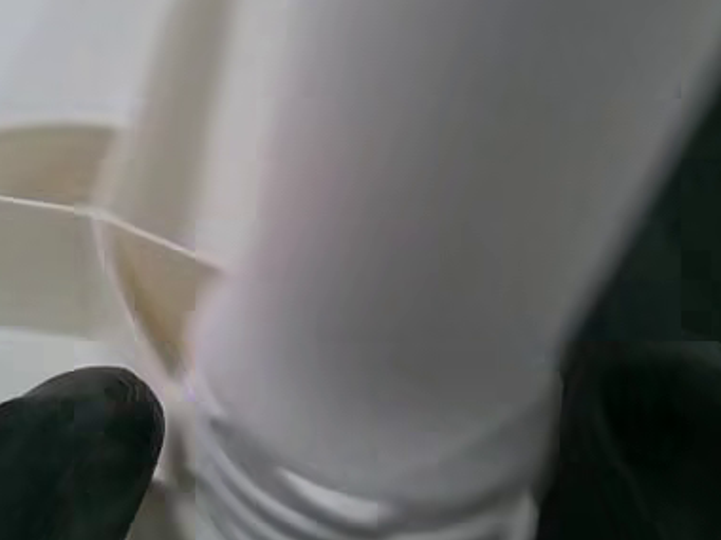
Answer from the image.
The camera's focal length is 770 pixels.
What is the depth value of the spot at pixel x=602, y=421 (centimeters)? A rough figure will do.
Estimated at 9 centimeters.
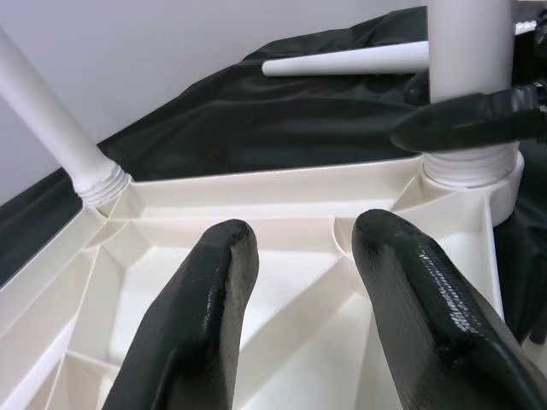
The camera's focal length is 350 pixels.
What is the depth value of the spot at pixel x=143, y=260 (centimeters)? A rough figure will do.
Estimated at 29 centimeters.
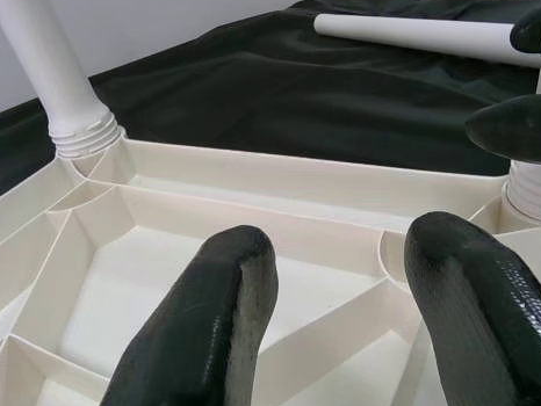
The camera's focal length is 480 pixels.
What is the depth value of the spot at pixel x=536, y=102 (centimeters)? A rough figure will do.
Estimated at 14 centimeters.
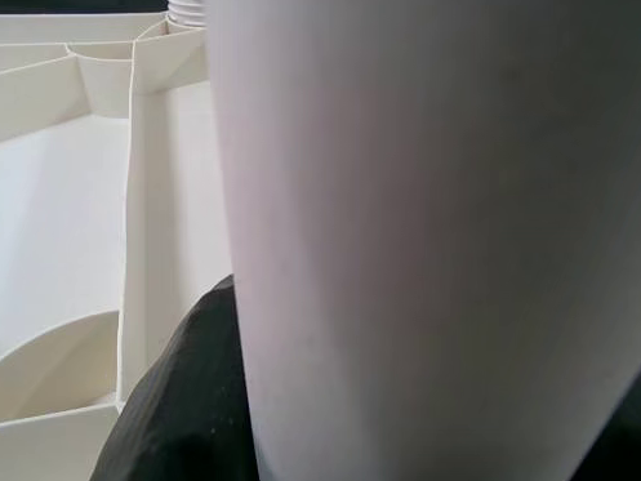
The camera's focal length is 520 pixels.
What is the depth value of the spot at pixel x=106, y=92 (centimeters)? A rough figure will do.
Estimated at 28 centimeters.
